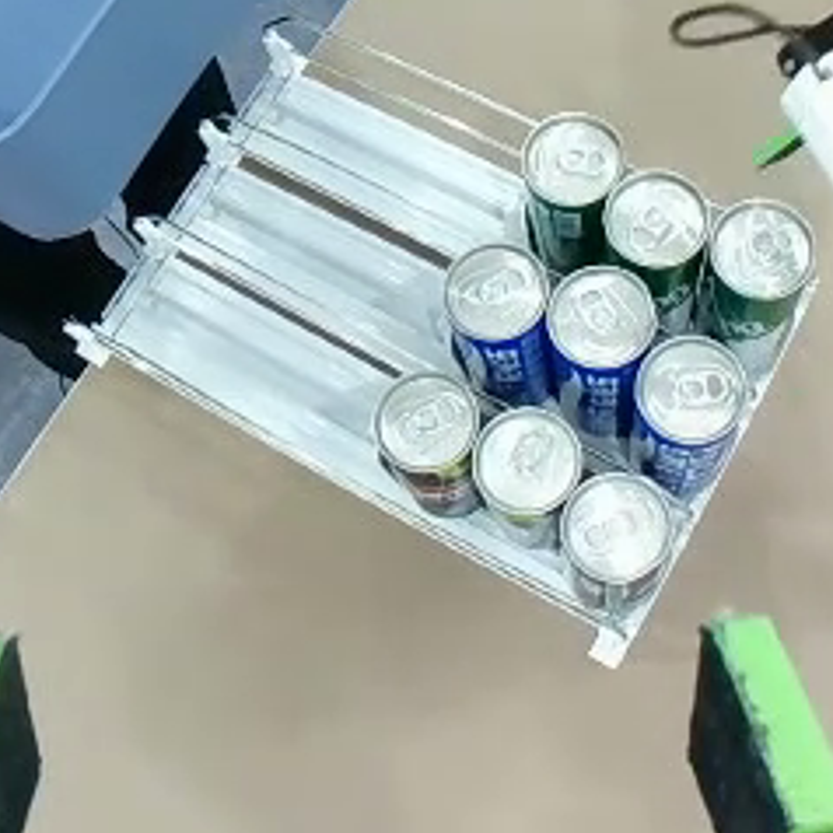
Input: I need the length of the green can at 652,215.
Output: 6.6 cm
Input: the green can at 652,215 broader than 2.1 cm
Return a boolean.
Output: true
